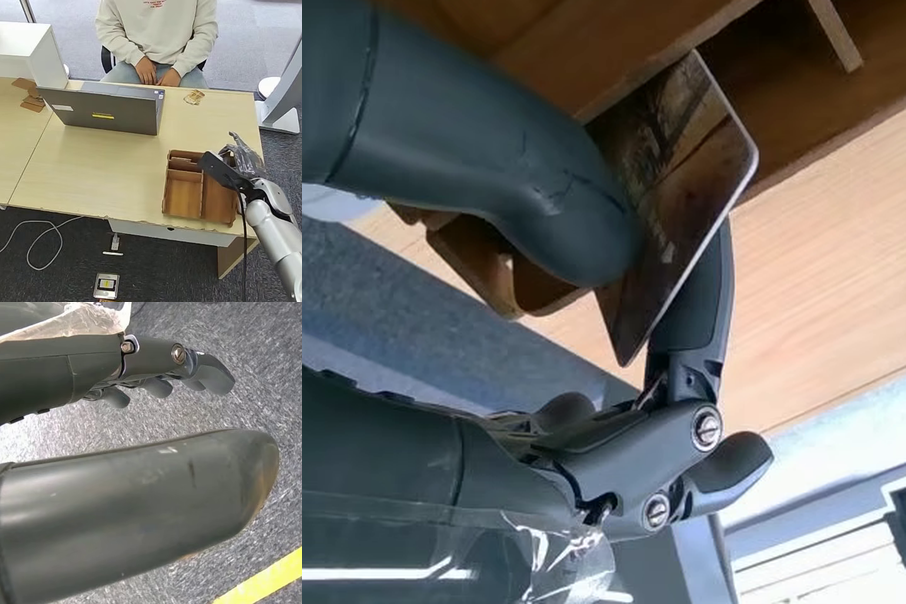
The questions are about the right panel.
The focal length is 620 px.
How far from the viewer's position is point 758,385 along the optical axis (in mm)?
500

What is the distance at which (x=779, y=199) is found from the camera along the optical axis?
0.336m

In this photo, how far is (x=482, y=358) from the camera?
71.25 inches

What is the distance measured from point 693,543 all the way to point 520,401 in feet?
2.945

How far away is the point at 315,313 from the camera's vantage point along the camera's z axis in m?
1.555

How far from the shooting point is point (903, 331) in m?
0.470

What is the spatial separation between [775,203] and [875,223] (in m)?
0.075

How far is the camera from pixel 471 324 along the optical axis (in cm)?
167.0

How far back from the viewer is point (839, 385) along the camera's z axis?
20.77 inches

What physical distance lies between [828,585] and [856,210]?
4.004 m

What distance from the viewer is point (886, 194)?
13.52 inches

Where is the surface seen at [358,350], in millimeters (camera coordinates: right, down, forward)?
(-650, 129, 1698)

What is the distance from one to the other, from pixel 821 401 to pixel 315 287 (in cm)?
127.8

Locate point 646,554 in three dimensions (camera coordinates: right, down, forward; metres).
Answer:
(0.088, 0.503, 1.222)

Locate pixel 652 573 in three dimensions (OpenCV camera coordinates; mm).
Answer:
(98, 531, 1202)

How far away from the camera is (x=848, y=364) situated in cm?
49.8

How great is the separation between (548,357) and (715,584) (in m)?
0.814
